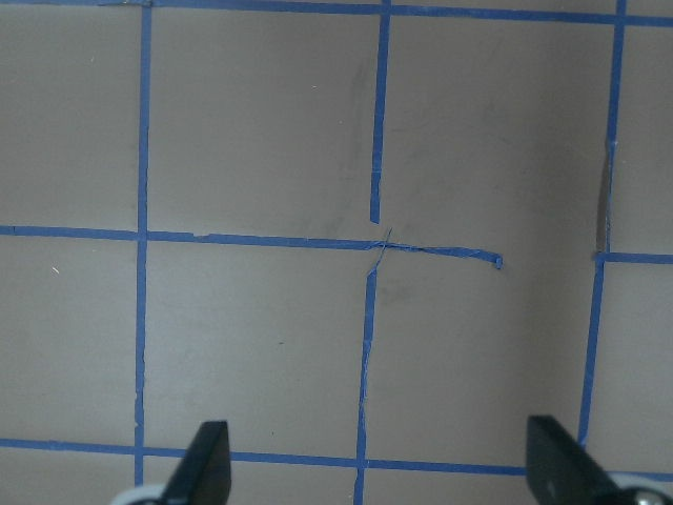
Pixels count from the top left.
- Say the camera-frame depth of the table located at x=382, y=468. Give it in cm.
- Roughly 53.4 cm.
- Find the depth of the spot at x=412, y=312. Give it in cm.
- I'd say 51.8 cm.
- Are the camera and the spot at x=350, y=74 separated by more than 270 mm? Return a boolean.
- true
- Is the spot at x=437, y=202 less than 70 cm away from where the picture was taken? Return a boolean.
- true
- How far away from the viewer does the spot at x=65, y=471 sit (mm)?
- 541 mm or so.
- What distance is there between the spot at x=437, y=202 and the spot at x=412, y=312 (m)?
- About 0.119 m, straight-line.
